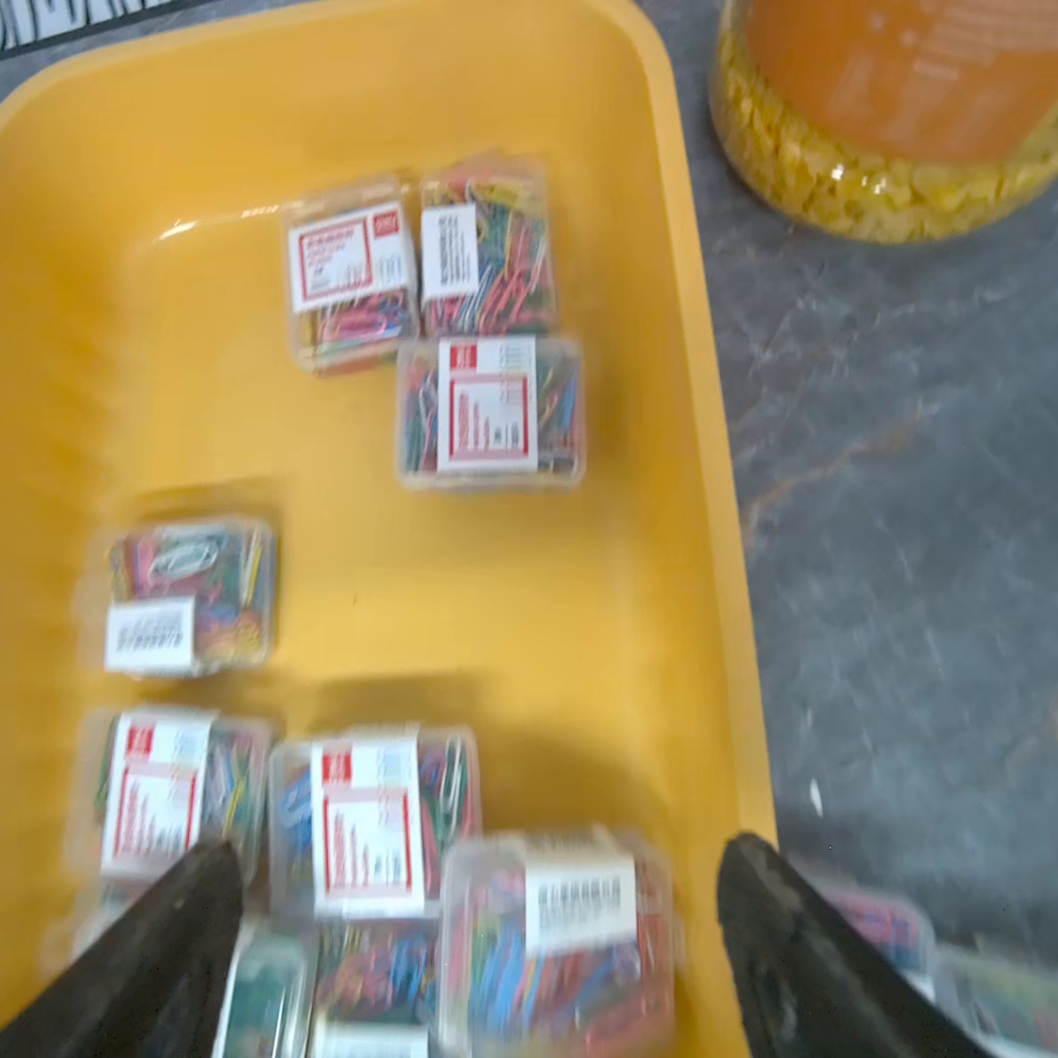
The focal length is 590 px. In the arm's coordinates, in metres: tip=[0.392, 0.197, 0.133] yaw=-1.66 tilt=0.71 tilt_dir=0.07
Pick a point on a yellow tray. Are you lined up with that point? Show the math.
Yellow tray: at (547, 622)
Going straight down, the gripper lands at: (528, 764)
Error right in the picture ≈ 0.008 m
Error up in the picture ≈ 0.047 m
Picture right, in the arm's axes = (cos(yaw), sin(yaw)) = (cos(-1.66), sin(-1.66)) = (-0.089, -0.996)
Picture up, in the arm's axes = (-sin(yaw), cos(yaw)) = (0.996, -0.089)
Move = error right × picture right + error up × picture up = 0.008 × (-0.089, -0.996) + 0.047 × (0.996, -0.089) = (0.046, -0.012) m
New position = tip + move = (0.392, 0.197) + (0.046, -0.012) = (0.438, 0.185) m
Length of the move = √(0.046² + (-0.012)²) = 0.048 m
Lined up (within 0.02 m)? 0.048 ≥ 0.02, so no
